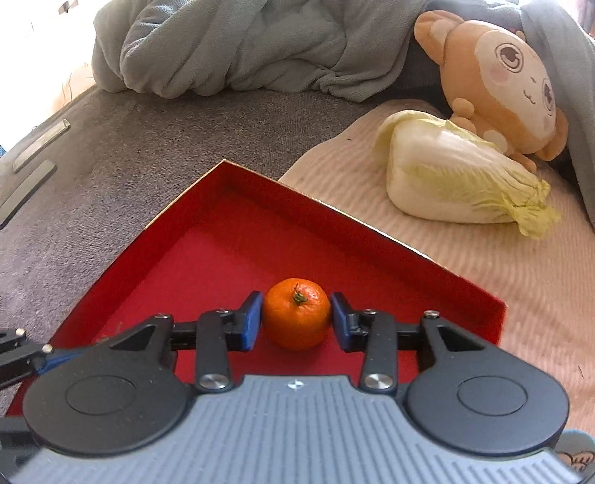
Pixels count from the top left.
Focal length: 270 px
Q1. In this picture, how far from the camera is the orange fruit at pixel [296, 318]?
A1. The z-distance from the camera to the orange fruit at pixel [296, 318] is 12.2 cm.

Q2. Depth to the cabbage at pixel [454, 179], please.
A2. The distance from the camera to the cabbage at pixel [454, 179] is 18.3 cm.

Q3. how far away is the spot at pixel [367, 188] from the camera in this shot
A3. The spot at pixel [367, 188] has a depth from the camera of 23.8 cm.

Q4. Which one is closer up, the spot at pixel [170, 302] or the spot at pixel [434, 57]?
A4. Of the spot at pixel [170, 302] and the spot at pixel [434, 57], the one in front from the camera's view is the spot at pixel [170, 302].

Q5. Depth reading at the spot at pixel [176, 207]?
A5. Along the camera's viewing axis, the spot at pixel [176, 207] is 18.9 cm out.

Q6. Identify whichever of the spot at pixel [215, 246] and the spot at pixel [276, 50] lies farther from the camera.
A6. Between the spot at pixel [215, 246] and the spot at pixel [276, 50], the greater distance from the camera belongs to the spot at pixel [276, 50].

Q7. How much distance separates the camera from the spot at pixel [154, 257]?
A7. The estimated depth of the spot at pixel [154, 257] from the camera is 19.1 cm.

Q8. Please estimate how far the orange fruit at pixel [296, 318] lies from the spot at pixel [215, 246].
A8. Measured point to point, the orange fruit at pixel [296, 318] and the spot at pixel [215, 246] are 10.8 cm apart.

